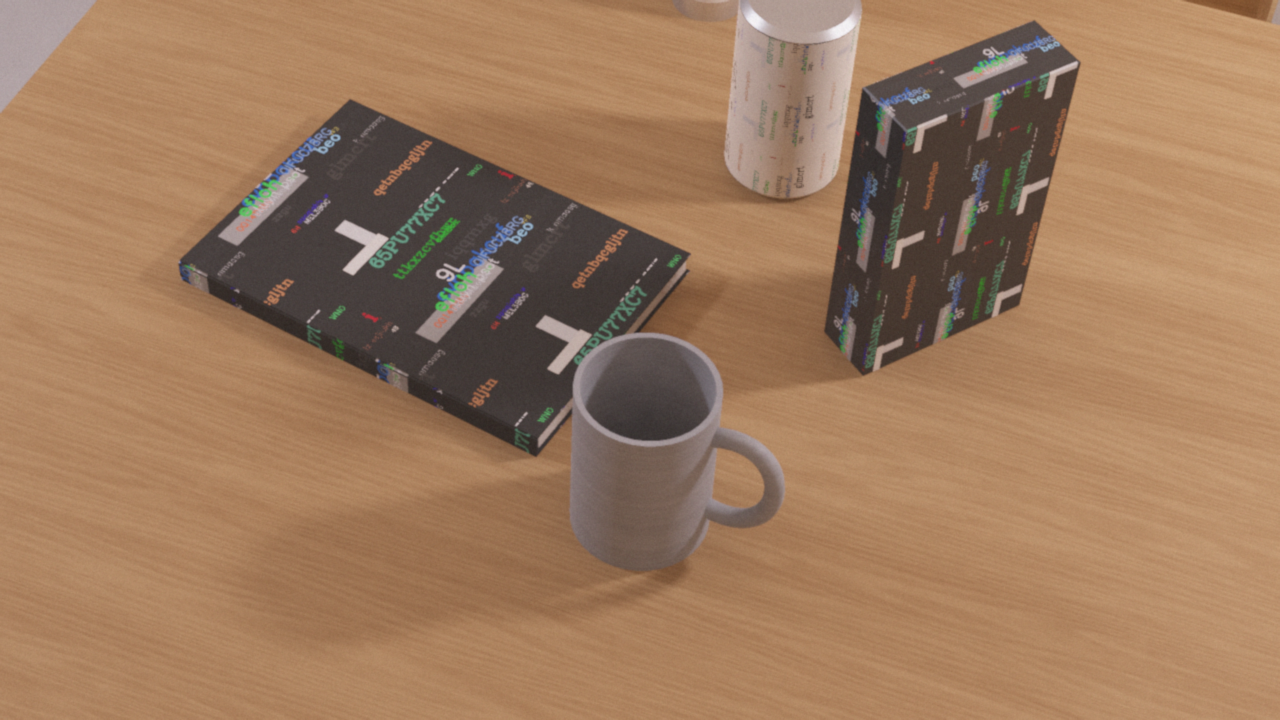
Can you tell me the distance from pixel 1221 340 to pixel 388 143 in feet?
1.560

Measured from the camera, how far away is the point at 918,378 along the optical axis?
114.4 centimetres

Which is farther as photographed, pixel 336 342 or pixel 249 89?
pixel 249 89

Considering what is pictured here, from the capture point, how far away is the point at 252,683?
3.287 feet

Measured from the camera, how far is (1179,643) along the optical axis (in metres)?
1.038

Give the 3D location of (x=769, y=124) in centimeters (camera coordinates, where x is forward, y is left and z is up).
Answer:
(118.6, -7.1, 12.9)

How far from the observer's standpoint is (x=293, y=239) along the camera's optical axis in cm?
117.3

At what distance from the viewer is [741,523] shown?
1.041 meters

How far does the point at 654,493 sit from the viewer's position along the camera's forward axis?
3.307 ft

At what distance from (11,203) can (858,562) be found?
1.687 ft

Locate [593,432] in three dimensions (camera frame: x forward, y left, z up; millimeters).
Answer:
(991, 21, -33)

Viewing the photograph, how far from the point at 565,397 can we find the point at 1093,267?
1.035 ft

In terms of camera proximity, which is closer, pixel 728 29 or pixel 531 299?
pixel 531 299

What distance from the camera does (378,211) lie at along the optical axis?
119.0 centimetres

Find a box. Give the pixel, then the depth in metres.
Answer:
(947, 193), 1.067 metres

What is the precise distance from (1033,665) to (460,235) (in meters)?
0.388

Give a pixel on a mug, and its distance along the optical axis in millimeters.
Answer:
(654, 481), 1001 millimeters

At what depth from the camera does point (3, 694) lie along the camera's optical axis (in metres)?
0.992

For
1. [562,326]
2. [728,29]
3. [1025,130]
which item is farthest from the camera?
[728,29]
